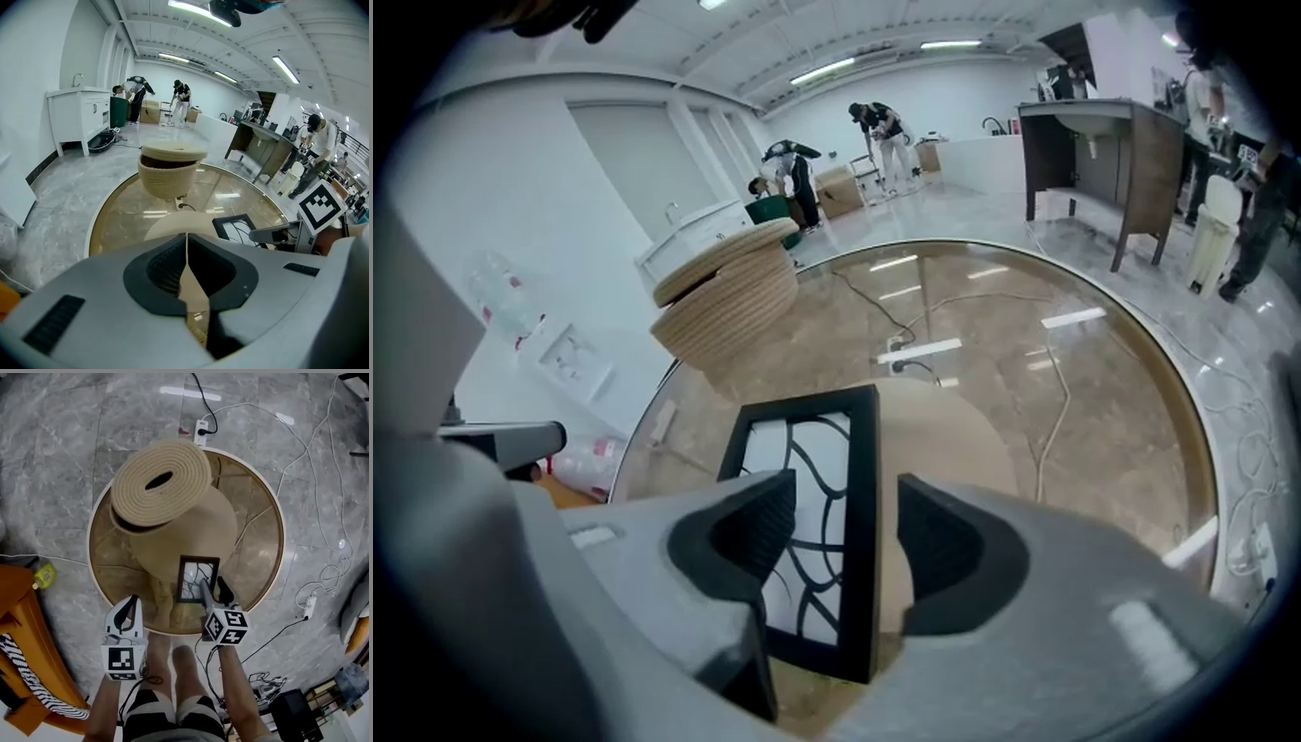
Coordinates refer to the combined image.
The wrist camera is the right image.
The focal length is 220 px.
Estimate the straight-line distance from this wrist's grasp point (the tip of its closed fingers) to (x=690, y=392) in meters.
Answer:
0.35

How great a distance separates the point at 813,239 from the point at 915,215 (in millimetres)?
1162

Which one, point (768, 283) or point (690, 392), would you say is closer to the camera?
point (768, 283)

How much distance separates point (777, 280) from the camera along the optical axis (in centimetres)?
26.4

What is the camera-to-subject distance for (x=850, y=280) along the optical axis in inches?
14.22

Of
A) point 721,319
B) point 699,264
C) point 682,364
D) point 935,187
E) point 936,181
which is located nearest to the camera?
point 699,264

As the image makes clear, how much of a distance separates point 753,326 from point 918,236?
1622 millimetres

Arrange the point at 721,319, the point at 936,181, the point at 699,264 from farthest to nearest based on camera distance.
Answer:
the point at 936,181 > the point at 721,319 > the point at 699,264

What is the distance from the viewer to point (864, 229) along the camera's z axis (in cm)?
197.0

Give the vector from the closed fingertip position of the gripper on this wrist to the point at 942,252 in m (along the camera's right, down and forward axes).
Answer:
(0.149, -0.210, 0.167)

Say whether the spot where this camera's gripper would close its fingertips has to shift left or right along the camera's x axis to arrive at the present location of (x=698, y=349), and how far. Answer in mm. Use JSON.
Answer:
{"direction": "left", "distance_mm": 167}

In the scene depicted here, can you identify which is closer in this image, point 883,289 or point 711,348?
point 711,348

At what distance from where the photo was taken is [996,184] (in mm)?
1593

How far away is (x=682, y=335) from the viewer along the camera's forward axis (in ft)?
0.74

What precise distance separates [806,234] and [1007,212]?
2.41 metres

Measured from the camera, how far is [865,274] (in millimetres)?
351

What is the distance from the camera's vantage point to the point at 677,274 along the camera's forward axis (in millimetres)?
195

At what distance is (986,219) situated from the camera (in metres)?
1.30

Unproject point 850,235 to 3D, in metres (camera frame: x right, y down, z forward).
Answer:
(0.085, -1.288, 2.001)

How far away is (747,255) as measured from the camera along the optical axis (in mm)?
218

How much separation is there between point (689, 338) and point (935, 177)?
4824 mm

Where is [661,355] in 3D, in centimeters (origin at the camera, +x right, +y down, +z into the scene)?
(-128.5, -6.5, 132.8)

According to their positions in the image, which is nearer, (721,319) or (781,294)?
(721,319)

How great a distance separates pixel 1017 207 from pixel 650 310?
297.7cm

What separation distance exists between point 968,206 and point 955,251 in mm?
2104

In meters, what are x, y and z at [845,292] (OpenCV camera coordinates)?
(0.007, -0.126, 0.368)
